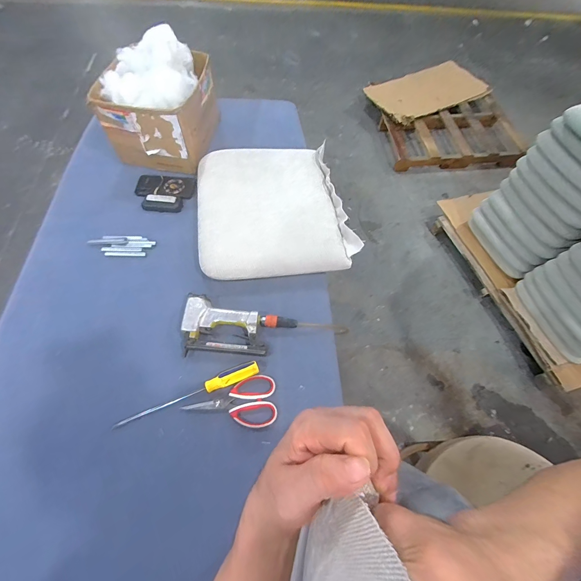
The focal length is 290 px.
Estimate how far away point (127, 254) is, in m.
0.75
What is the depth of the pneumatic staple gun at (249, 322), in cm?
65.7
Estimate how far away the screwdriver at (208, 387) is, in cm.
59.9
